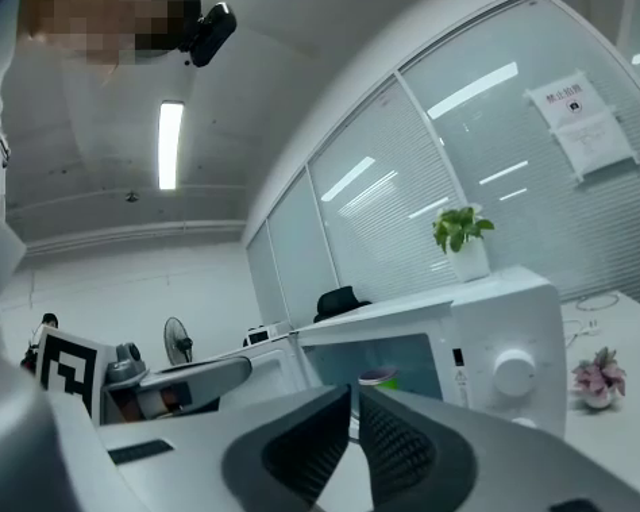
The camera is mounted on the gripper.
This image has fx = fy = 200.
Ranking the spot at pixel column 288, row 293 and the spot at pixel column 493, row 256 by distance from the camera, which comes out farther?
The spot at pixel column 288, row 293.
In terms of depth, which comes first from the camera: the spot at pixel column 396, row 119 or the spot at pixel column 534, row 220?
The spot at pixel column 534, row 220.
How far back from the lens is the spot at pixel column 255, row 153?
About 2.88 m.
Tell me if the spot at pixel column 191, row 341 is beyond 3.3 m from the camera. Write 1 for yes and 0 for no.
0
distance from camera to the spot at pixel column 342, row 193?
About 1.54 m.
